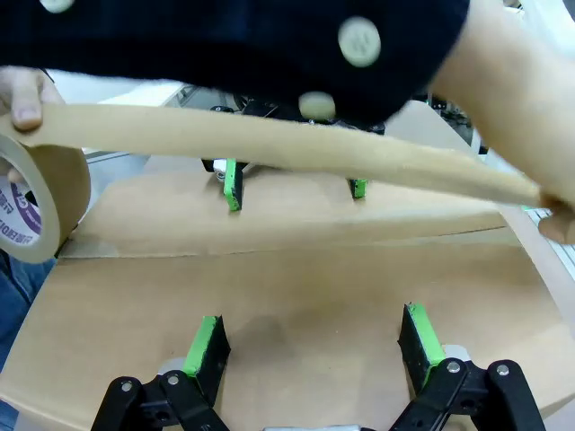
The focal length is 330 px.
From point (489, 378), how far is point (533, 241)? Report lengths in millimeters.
approx 319 mm
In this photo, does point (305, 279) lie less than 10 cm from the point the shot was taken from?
no
